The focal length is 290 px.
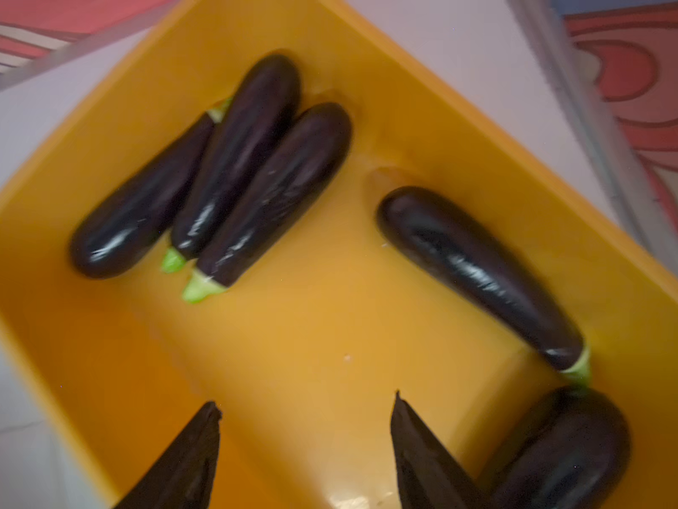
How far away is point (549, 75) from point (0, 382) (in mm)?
480

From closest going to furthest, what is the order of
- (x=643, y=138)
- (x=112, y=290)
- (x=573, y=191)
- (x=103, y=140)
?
1. (x=573, y=191)
2. (x=103, y=140)
3. (x=112, y=290)
4. (x=643, y=138)

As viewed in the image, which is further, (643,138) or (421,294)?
(643,138)

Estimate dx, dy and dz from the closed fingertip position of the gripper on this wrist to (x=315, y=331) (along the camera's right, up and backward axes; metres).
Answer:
(-0.007, 0.000, -0.104)

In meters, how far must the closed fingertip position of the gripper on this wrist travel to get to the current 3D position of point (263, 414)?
0.118

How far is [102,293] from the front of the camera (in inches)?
7.38

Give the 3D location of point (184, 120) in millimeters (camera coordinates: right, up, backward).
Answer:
(-118, 95, -204)

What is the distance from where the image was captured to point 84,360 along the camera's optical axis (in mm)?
152

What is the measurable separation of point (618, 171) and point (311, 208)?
9.23 inches

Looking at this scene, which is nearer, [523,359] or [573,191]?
[573,191]

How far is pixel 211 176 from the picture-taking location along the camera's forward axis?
178 mm

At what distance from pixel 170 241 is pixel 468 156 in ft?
0.629

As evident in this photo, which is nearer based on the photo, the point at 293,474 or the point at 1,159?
the point at 293,474

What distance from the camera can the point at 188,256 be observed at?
0.188 m

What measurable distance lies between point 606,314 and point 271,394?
0.651ft

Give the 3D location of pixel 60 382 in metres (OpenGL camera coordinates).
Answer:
(-0.147, -0.063, -0.134)

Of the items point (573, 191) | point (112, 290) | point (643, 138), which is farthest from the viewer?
point (643, 138)

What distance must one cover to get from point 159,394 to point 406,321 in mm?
169

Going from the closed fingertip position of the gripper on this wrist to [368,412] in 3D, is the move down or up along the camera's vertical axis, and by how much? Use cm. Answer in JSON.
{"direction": "down", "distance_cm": 4.6}

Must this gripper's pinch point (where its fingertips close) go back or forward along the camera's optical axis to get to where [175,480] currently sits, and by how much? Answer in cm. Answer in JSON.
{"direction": "back", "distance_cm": 3.4}

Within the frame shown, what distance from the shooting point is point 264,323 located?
19.9cm

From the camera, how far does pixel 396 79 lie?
6.40 inches

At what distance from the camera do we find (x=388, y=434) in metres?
0.190

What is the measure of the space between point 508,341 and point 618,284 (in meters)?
0.062

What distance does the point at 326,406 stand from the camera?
19.3cm

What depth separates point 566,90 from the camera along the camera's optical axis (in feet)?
0.800

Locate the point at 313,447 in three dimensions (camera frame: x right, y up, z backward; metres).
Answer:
(-0.018, -0.120, -0.189)
